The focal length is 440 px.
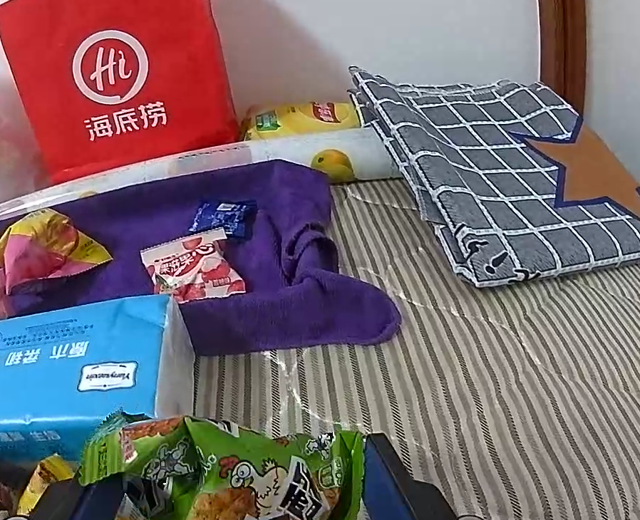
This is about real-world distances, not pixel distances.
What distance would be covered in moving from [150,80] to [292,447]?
42.3cm

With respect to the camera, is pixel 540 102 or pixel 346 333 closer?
pixel 346 333

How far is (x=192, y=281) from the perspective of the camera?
29.1cm

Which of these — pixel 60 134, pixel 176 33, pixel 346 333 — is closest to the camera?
pixel 346 333

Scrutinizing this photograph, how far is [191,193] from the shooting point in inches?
16.01

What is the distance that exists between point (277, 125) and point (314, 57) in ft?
0.438

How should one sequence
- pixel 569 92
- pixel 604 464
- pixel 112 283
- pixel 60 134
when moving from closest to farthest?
1. pixel 604 464
2. pixel 112 283
3. pixel 60 134
4. pixel 569 92

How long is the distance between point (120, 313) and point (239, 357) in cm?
8.2

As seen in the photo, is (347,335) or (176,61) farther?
(176,61)

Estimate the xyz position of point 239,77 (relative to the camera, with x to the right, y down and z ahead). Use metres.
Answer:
(-0.095, -0.244, 0.538)

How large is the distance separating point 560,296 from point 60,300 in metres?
0.392

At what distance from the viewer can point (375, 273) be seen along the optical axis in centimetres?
32.5

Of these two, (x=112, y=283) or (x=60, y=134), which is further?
(x=60, y=134)

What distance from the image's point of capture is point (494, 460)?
192 millimetres

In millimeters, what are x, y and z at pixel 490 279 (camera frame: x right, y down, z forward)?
(116, 10, 281)

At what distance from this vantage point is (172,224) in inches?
15.24

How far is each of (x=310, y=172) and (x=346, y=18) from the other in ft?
0.878

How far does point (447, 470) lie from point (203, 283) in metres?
0.196

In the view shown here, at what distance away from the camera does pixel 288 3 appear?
496mm

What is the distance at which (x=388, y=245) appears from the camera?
35.7 cm

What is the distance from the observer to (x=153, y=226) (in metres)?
0.389

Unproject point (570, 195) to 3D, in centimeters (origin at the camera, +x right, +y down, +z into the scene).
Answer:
(23.8, -6.8, 36.4)

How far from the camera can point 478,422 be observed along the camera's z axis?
21.2cm
